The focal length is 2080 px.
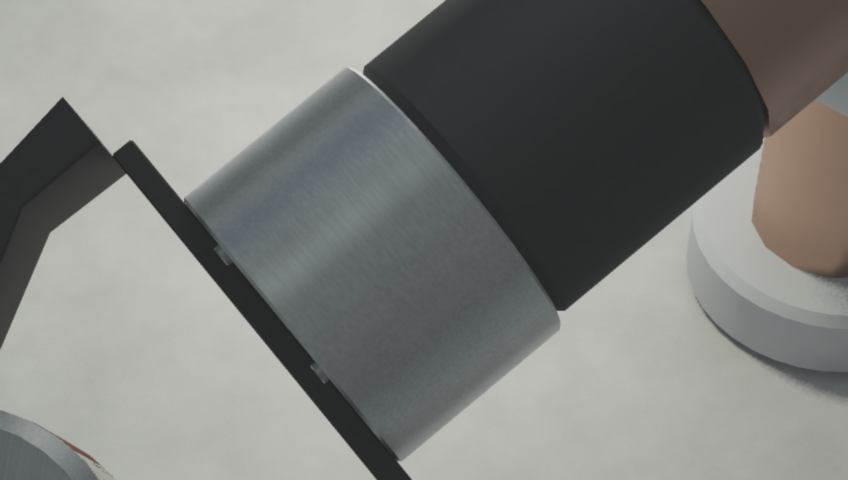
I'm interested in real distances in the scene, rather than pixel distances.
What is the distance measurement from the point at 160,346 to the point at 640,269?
214mm

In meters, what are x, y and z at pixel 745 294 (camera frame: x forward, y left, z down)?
(0.869, -0.134, 0.023)

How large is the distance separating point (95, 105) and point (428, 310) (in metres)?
0.587

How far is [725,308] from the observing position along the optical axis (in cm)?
88.3

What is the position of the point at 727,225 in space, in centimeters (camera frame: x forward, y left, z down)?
(89.2, -13.0, -0.6)

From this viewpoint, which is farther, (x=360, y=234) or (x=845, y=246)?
(x=845, y=246)

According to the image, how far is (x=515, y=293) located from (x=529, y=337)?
1.6 centimetres

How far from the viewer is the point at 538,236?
17.33 inches

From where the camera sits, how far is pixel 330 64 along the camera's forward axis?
3.334 feet

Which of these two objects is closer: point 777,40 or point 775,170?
point 777,40

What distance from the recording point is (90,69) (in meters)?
1.011

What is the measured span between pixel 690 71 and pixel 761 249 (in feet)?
1.482

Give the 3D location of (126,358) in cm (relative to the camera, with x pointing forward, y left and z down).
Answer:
(88.2, 12.6, 5.0)

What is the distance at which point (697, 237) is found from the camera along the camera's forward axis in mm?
892

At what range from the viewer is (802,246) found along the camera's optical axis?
2.839 feet

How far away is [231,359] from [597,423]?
6.19 inches

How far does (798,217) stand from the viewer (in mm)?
857

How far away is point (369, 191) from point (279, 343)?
4.6 centimetres

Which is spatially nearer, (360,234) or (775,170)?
(360,234)

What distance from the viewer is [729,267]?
875 mm

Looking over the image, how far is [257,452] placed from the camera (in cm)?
84.7
